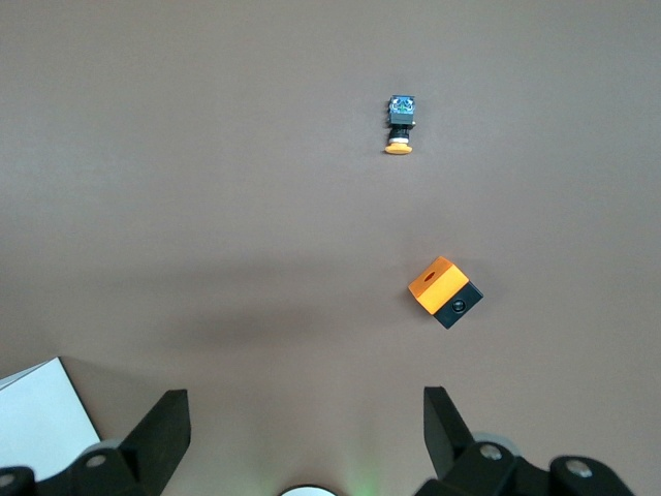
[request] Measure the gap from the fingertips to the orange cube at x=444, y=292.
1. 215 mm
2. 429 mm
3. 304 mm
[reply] 2.
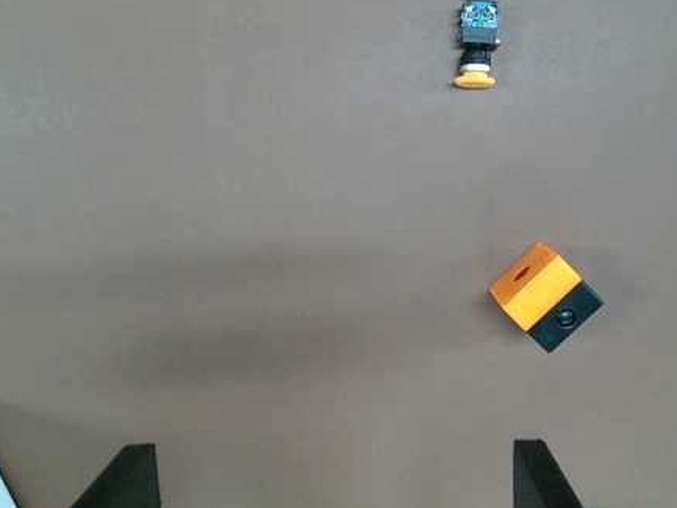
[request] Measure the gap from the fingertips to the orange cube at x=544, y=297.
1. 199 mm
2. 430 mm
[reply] 2.
